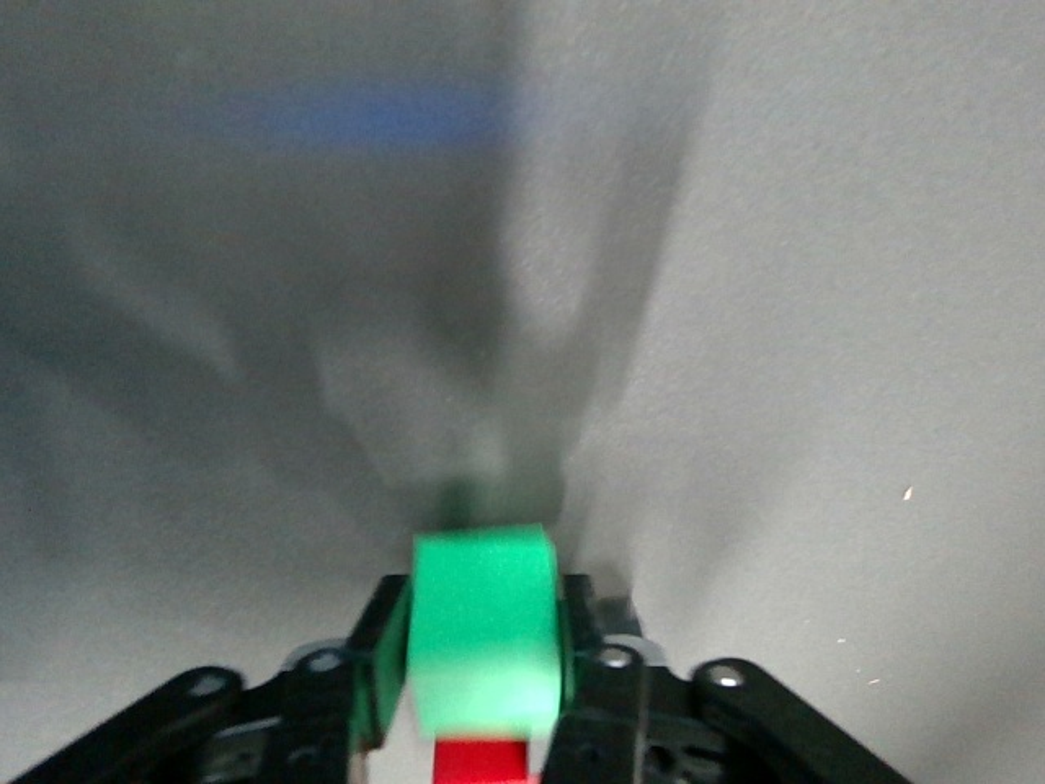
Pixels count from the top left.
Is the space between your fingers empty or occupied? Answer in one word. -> Occupied
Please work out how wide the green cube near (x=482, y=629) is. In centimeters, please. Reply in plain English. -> Measured across, the green cube near (x=482, y=629) comes to 3.2 centimetres.
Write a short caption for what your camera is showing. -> A black robotic gripper with a green block between its fingers, above a plain grey surface.
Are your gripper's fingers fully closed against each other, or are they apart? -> They are partly open, held apart with a block between them.
